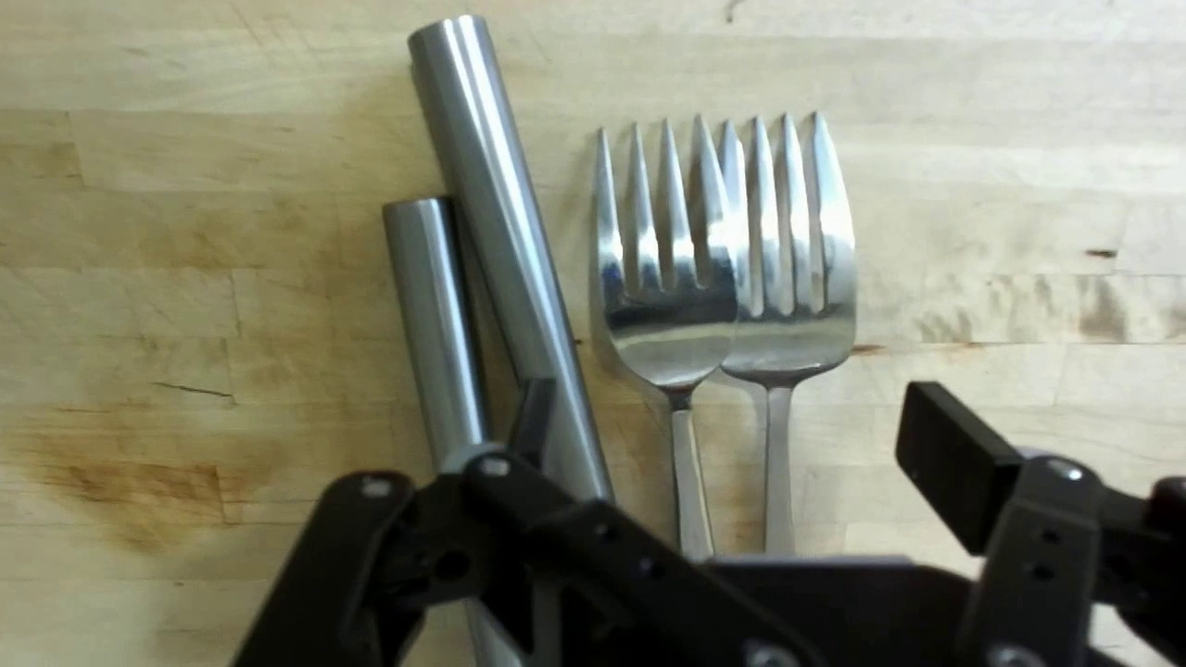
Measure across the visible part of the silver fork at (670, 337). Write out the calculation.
Physical span ≈ 3.7 cm
Opposite edges: (608, 337), (731, 338)
Span in the image = √((731 − 608)² + (338 − 337)²) = 123 px
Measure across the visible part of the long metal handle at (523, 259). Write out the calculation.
Physical span ≈ 1.9 cm
Opposite edges: (483, 271), (548, 252)
Span in the image = √((548 − 483)² + (271 − 252)²) = 68 px
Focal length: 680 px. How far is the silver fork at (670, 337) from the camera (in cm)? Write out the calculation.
Distance from the camera = focal length × physical span / span in the image = 680 × 3.7 / 123 = 20.5 cm
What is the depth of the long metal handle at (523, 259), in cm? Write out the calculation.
Distance from the camera = focal length × physical span / span in the image = 680 × 1.9 / 68 = 19.0 cm
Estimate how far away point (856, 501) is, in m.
0.244
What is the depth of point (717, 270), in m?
0.203
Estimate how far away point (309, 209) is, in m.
0.209
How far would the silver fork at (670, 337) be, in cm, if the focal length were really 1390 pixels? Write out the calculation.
Distance from the camera = focal length × physical span / span in the image = 1390 × 3.7 / 123 = 41.8 cm
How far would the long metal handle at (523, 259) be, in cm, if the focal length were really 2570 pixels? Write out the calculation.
Distance from the camera = focal length × physical span / span in the image = 2570 × 1.9 / 68 = 71.8 cm
